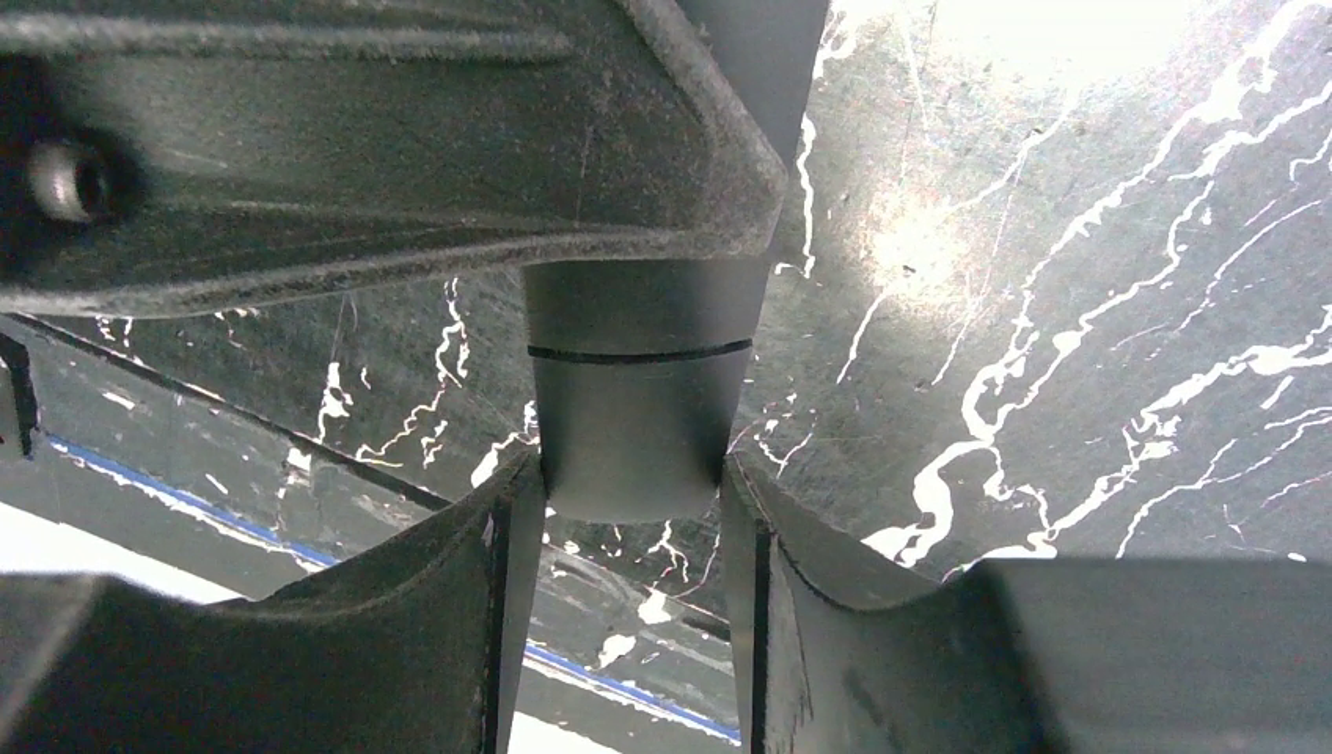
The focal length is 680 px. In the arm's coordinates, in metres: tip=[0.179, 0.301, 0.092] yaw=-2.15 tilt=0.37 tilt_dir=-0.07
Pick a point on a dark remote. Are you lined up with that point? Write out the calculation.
Dark remote: at (636, 424)
Spot straight below the gripper: (631, 464)
Offset right in the image ≈ 0.004 m
Offset up in the image ≈ 0.021 m
Image right, in the arm's axes = (cos(yaw), sin(yaw)) = (cos(-2.15), sin(-2.15)) = (-0.547, -0.837)
Image up, in the arm's axes = (-sin(yaw), cos(yaw)) = (0.837, -0.547)
Move = offset right · image right + offset up · image up = 0.004 · (-0.547, -0.837) + 0.021 · (0.837, -0.547) = (0.015, -0.015) m
New position = tip + move = (0.179, 0.301) + (0.015, -0.015) = (0.194, 0.286) m
Distance to move = √(0.015² + (-0.015)²) = 0.021 m
Lined up (within 0.02 m)? 0.021 ≥ 0.02, so no
